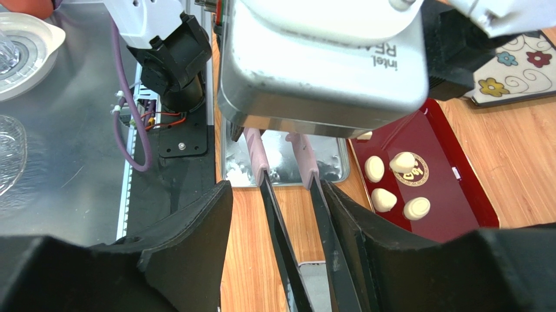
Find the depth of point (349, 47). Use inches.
2.1

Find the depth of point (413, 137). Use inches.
17.3

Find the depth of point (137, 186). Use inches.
15.3

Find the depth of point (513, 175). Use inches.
16.5

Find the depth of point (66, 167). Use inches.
15.6

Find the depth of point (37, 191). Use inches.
15.0

